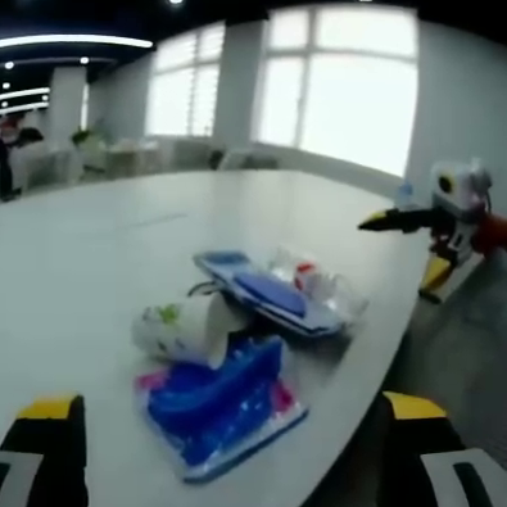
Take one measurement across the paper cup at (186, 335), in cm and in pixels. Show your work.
Actual size ~ 6.0 cm
Edges: (182, 360), (194, 296)
Size in pixels = sqrt((194 - 182)**2 + (360 - 296)**2) = 65 px
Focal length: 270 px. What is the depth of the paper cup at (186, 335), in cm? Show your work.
Distance = focal length * actual size / size in pixels = 270 * 6.0 / 65 = 24.9 cm
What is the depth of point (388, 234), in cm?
80.6
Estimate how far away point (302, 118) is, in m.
2.35
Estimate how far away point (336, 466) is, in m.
0.18
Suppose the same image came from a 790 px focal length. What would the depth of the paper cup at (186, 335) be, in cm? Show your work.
Distance = focal length * actual size / size in pixels = 790 * 6.0 / 65 = 72.9 cm
